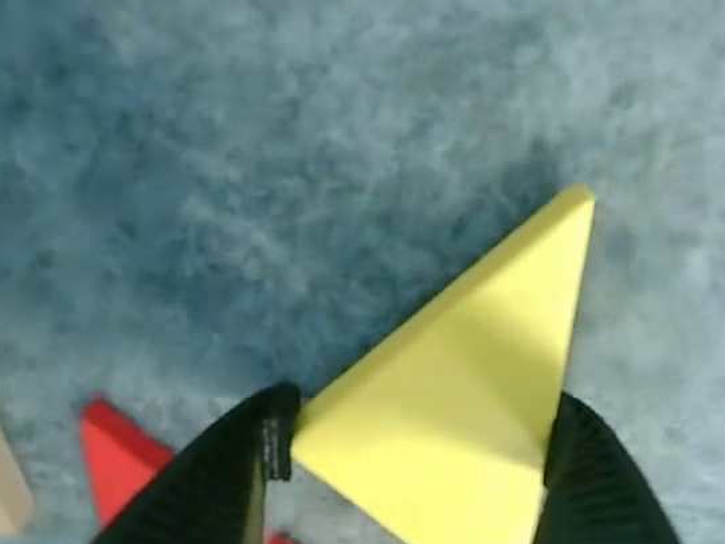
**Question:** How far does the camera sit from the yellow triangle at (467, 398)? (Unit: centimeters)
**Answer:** 11 cm

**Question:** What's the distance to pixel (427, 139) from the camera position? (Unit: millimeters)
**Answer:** 96 mm

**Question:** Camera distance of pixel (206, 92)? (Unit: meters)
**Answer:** 0.09 m

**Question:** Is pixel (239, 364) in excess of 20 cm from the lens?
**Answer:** no

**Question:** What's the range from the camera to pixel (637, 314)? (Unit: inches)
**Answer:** 4 in

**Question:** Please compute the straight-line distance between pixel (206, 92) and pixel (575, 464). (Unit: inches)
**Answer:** 3 in

